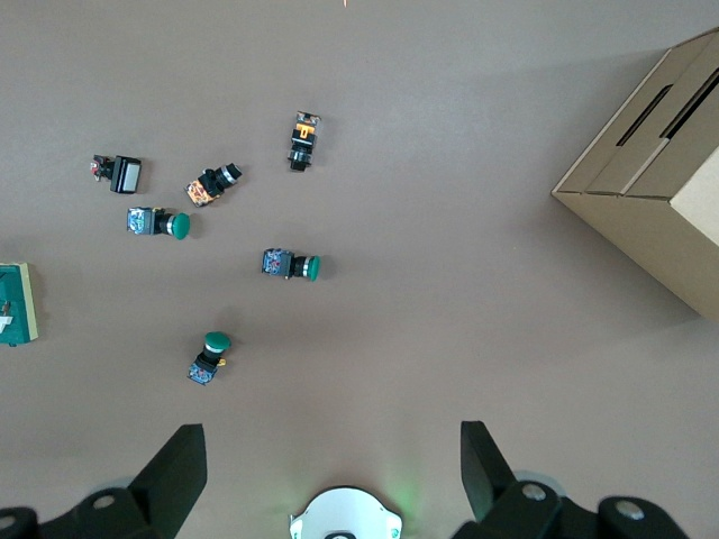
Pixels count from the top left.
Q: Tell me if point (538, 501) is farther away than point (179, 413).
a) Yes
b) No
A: b
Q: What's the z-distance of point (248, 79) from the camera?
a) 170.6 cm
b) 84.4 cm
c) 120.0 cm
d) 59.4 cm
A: d
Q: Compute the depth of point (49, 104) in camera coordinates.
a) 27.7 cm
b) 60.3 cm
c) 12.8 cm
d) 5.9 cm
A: b
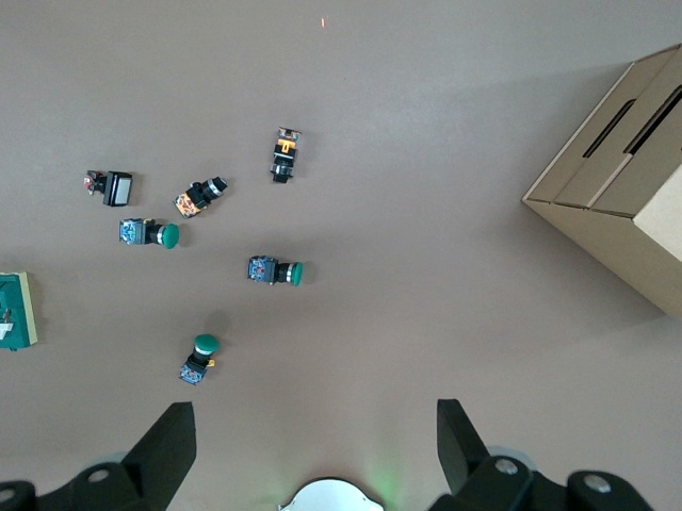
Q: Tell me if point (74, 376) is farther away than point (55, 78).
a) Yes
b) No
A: a
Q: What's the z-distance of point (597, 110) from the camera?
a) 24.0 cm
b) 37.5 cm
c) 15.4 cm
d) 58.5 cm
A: d
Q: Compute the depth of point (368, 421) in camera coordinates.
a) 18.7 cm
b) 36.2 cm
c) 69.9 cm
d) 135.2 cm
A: c
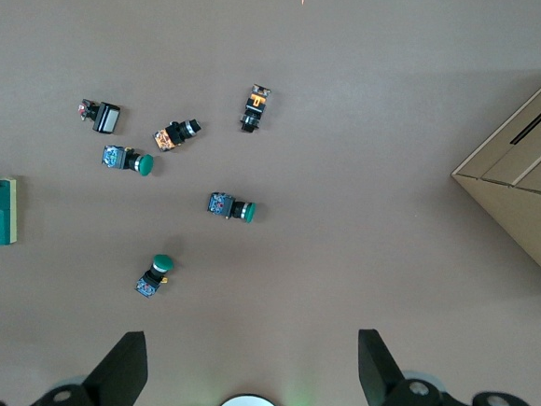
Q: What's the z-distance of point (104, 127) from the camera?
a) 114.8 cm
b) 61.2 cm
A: b
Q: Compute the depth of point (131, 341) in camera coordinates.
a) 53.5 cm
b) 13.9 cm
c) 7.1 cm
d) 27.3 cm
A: b
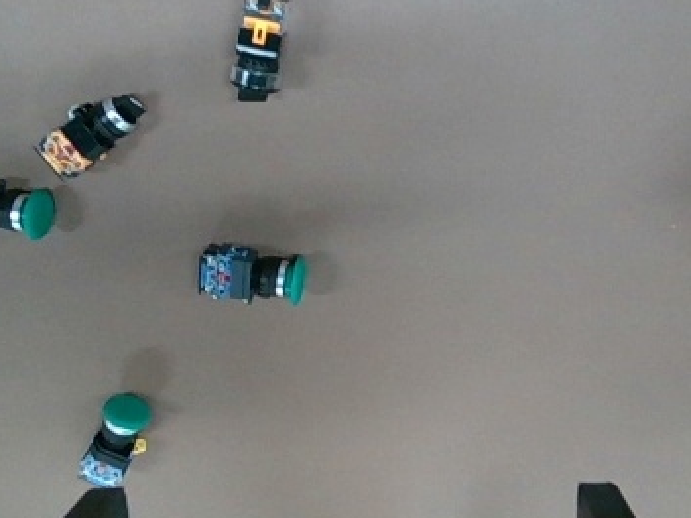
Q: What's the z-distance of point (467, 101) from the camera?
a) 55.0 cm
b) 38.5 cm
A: a
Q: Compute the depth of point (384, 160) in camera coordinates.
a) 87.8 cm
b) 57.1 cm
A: b
